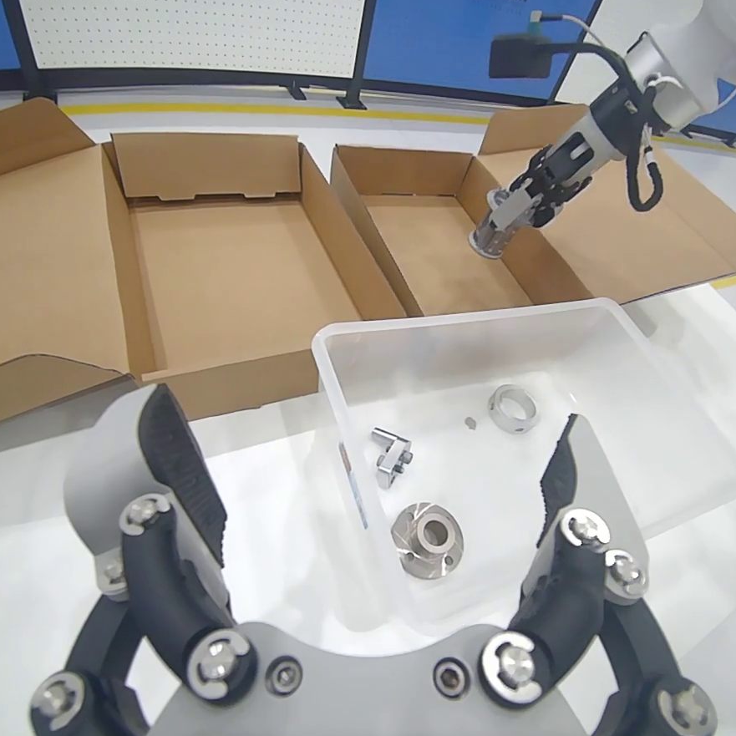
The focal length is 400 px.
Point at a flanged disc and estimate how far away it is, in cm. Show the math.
Pixel: (427, 541)
Edges: (416, 504), (441, 576)
Size in pixels = sqrt((441 - 416)^2 + (576 - 504)^2) = 76 px
Physical size: about 5.6 cm
Distance from the camera = focal length * physical size / size in pixels = 400 * 5.6 / 76 = 29.5 cm
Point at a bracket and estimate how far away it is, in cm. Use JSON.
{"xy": [388, 456], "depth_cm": 33.3}
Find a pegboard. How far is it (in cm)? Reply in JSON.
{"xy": [187, 7], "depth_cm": 144.3}
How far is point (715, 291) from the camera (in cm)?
61.0
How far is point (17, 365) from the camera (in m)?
0.219
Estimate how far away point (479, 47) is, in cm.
183.2
